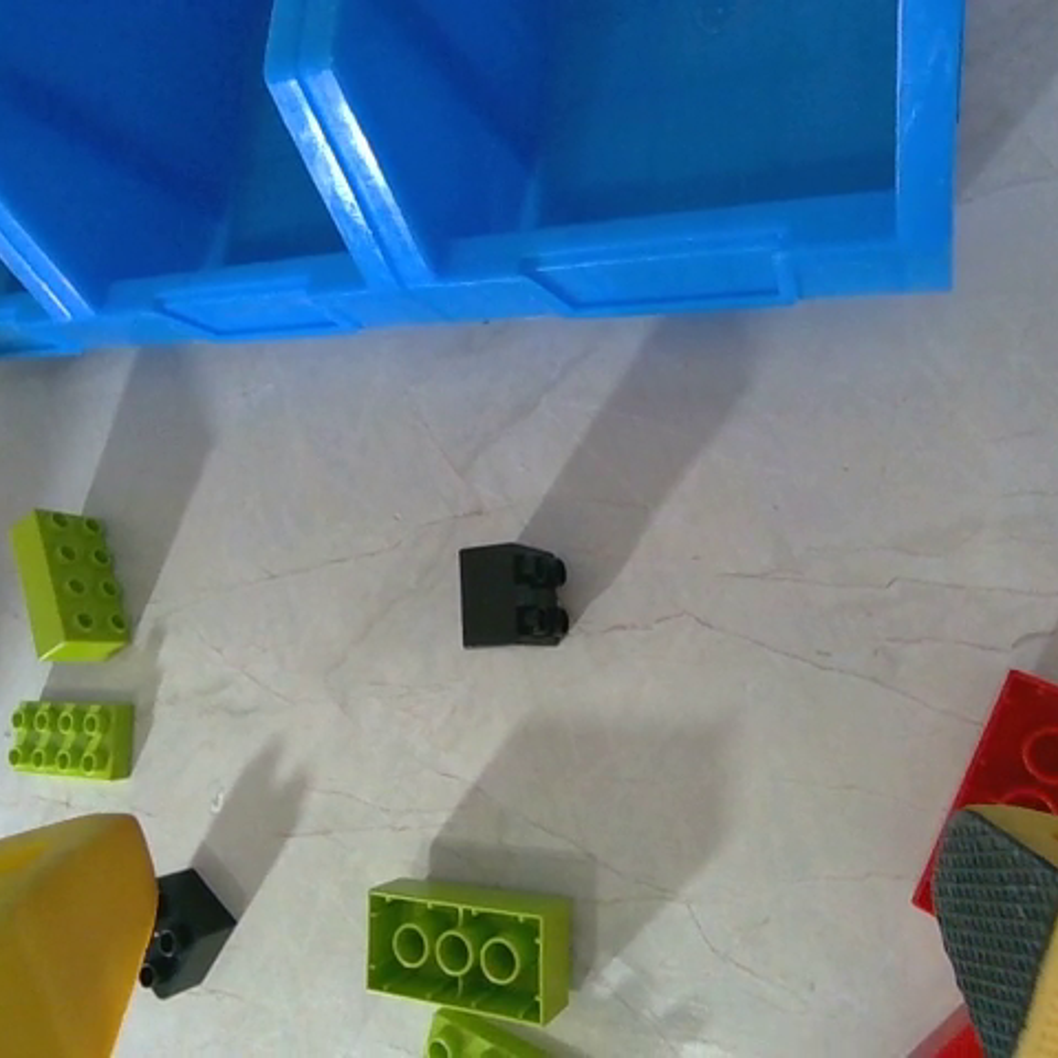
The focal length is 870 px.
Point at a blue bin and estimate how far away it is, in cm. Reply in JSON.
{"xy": [525, 155], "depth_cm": 29.6}
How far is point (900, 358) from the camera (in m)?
0.253
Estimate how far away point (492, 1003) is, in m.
0.260
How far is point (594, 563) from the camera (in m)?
0.286
